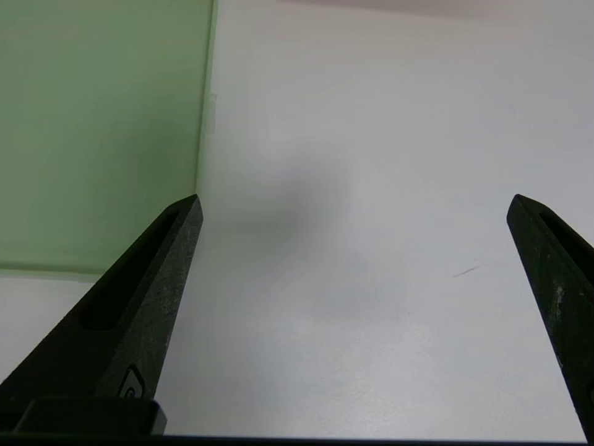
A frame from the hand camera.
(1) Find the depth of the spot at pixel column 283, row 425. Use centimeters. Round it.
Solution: 27 centimetres.
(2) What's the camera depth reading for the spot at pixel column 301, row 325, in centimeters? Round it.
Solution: 28 centimetres.
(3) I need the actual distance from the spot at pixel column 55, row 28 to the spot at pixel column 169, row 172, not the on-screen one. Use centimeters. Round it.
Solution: 14 centimetres.
